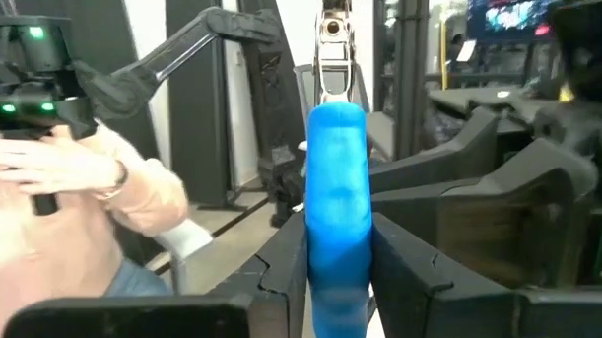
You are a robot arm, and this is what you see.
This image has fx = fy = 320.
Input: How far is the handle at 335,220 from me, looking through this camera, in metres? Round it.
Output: 0.09 m
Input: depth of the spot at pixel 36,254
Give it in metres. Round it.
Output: 0.61 m
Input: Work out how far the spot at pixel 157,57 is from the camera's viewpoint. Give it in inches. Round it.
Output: 21 in
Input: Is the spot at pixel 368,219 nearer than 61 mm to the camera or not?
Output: No
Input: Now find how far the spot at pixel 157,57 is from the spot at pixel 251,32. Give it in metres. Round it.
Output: 0.17 m
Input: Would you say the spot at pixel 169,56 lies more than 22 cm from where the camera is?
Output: Yes
